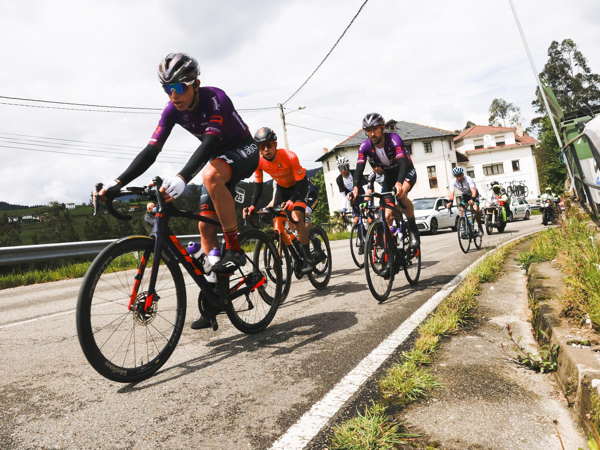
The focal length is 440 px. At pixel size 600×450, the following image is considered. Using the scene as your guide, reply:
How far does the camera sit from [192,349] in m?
3.26

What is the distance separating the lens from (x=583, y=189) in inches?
294

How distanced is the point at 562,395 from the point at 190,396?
6.34 feet

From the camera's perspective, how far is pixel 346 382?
2.48 m

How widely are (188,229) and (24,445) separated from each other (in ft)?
19.3

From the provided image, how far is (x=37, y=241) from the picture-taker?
1345 cm

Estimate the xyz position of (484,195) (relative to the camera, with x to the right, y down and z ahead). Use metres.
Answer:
(6.66, -1.05, 15.94)

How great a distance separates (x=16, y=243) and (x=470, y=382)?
44.2ft

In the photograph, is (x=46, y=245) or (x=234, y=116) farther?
(x=46, y=245)

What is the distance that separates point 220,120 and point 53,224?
13.1 m

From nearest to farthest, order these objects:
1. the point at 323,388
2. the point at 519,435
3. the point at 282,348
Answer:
the point at 519,435
the point at 323,388
the point at 282,348

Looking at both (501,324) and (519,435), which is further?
(501,324)

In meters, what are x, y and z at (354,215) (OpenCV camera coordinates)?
(1.14, -0.21, 9.35)

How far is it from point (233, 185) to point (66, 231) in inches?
507

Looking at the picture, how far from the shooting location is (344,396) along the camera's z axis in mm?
2286

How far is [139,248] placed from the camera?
108 inches

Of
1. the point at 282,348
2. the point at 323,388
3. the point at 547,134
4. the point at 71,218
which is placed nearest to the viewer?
the point at 323,388

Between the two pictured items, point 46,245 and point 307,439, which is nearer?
point 307,439

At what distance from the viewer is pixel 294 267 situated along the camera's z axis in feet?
17.7

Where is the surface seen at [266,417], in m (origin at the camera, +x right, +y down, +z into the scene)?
(-0.16, 0.92, 2.13)

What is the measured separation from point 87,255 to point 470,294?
27.4ft

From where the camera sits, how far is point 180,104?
3.27 m

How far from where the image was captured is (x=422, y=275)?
6398 millimetres
